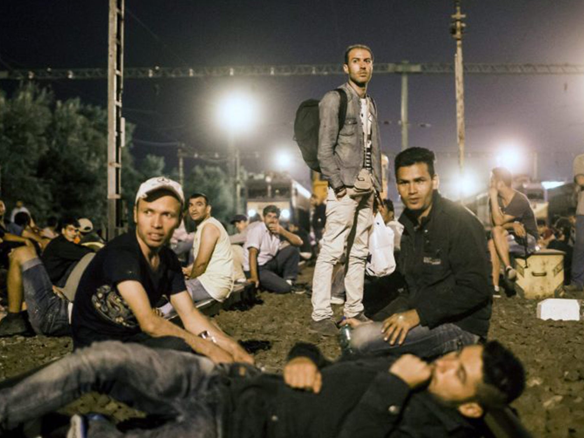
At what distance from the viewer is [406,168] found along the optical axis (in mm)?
4297

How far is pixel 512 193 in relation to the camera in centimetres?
975

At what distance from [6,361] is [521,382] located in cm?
465

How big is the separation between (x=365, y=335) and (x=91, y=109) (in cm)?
7903

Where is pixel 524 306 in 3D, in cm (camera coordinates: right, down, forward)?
(329, 124, 868)

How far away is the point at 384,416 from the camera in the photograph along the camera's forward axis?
285cm

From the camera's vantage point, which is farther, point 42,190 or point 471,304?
point 42,190

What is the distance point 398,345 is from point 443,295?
1.49 feet

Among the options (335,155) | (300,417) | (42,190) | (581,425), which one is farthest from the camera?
(42,190)

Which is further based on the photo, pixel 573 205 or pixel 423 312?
pixel 573 205

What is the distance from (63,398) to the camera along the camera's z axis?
3103 mm

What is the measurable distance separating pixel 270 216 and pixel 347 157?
5.44m

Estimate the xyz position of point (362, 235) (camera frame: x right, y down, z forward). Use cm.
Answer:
(75, 18, 657)

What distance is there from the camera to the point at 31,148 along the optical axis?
52.5 m

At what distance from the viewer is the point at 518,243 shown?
9.75m

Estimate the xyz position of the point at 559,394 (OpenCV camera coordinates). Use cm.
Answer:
(183, 120, 420)

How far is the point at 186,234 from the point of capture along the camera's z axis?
1585 centimetres

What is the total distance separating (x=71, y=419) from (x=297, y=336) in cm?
362

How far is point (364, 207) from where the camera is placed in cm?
652

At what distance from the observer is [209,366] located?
329 centimetres

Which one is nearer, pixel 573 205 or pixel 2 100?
pixel 573 205

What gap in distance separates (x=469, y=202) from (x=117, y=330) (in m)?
49.0

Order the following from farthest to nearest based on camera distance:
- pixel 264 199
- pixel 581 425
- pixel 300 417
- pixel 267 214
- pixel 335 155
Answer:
1. pixel 264 199
2. pixel 267 214
3. pixel 335 155
4. pixel 581 425
5. pixel 300 417
